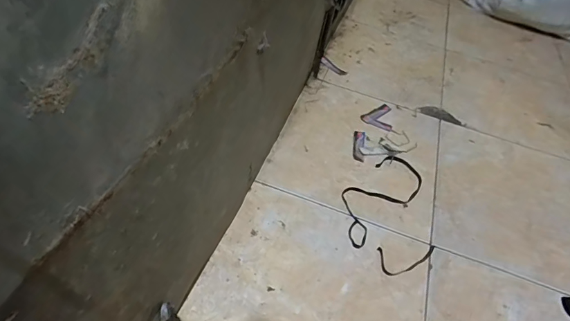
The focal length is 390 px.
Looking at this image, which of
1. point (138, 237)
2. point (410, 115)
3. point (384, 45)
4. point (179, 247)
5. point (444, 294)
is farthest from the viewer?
point (384, 45)

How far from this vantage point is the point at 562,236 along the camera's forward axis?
78.6cm

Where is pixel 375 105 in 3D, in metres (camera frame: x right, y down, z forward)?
(0.231, -0.141, 1.001)

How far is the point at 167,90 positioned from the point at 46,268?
0.136m

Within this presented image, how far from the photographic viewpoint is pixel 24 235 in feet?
0.657

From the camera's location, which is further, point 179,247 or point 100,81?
point 179,247

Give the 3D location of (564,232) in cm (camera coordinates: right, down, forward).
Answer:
(56.7, 14.6, 79.5)

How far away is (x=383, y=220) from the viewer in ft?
2.416

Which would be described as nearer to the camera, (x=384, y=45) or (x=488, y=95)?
(x=488, y=95)

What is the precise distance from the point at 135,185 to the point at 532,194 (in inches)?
33.73

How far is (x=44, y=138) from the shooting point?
0.187 meters

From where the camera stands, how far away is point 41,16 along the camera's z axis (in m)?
0.160

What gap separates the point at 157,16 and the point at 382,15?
131.5cm

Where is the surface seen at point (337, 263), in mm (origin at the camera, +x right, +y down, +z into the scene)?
(88, 174, 657)

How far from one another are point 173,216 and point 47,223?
6.94 inches

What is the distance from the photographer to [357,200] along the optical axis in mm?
754

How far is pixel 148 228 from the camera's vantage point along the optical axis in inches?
13.35

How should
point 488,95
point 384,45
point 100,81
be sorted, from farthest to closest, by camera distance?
point 384,45
point 488,95
point 100,81

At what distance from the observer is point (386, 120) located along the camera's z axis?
94.6 centimetres

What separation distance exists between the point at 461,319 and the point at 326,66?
70.0cm

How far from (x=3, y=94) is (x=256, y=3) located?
0.308 m

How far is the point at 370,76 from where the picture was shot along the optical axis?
3.606 feet

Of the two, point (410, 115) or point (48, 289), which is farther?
point (410, 115)
